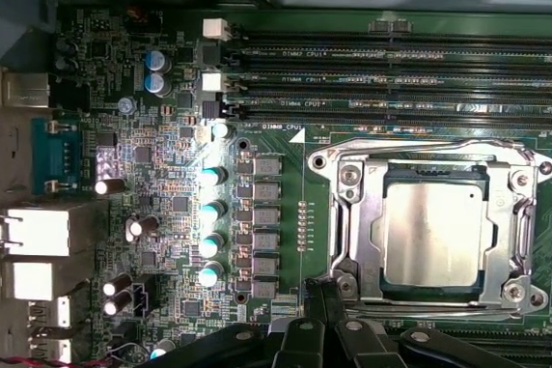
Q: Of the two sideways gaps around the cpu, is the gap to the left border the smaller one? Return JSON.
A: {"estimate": "no"}
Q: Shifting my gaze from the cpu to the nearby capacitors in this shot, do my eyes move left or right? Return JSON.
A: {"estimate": "left"}
